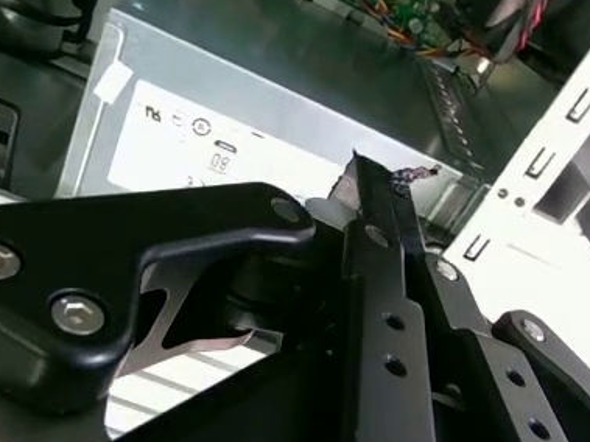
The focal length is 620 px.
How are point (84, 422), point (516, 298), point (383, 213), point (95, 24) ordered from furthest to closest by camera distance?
point (516, 298), point (95, 24), point (383, 213), point (84, 422)

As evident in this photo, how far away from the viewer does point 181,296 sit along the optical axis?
0.332 ft

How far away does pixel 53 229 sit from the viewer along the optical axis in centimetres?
8.5

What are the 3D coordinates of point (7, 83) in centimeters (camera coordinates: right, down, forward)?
(-15.2, -7.3, 33.4)

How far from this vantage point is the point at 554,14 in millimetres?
192

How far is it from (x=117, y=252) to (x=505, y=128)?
0.207m

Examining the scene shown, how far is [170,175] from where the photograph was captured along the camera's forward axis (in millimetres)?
228

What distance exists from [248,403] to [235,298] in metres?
0.034

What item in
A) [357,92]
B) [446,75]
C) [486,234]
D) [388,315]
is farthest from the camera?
[446,75]

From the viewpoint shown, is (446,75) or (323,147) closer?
(323,147)

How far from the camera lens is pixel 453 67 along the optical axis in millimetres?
347

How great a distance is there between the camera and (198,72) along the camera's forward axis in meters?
0.208

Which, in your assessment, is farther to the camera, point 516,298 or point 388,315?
point 516,298

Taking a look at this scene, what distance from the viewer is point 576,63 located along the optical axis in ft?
0.606

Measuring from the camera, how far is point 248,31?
0.240m

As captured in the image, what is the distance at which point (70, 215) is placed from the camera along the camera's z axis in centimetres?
8.9

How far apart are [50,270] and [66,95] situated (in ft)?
0.969

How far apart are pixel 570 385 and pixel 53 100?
1.014 feet

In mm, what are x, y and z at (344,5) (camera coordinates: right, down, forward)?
(27, -116, 333)

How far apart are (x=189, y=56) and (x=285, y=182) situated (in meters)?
0.055

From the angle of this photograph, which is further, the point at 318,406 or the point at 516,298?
the point at 516,298

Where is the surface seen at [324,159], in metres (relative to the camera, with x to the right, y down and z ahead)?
(0.011, -0.022, 0.220)

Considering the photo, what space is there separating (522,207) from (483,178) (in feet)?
0.066
